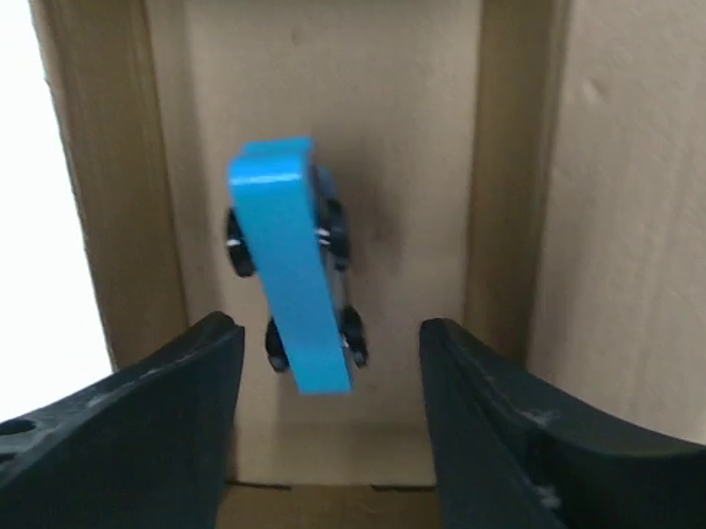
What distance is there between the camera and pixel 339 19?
0.15 m

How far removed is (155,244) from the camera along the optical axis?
158 millimetres

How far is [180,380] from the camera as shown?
94 millimetres

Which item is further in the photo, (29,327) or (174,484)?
(29,327)

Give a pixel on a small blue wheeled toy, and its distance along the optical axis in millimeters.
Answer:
(290, 265), 124 millimeters

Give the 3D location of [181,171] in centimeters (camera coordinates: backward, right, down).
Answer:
(-16.6, -5.1, -2.8)

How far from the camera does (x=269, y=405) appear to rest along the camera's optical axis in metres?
0.20

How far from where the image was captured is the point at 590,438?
0.07 meters

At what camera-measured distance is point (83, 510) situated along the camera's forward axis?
2.34 inches

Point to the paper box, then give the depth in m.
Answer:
(517, 171), 0.127 m

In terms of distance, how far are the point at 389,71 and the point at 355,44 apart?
0.01 metres

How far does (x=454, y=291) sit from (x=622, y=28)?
9.6cm

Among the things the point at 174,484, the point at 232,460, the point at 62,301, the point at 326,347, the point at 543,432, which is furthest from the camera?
the point at 232,460

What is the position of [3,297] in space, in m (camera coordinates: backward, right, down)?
(-0.186, -0.117, 0.011)

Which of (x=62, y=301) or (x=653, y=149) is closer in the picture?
(x=653, y=149)

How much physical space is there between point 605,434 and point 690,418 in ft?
0.21

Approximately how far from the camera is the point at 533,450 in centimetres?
6.6

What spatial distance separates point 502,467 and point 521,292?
0.06m

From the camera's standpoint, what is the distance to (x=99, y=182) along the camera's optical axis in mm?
127
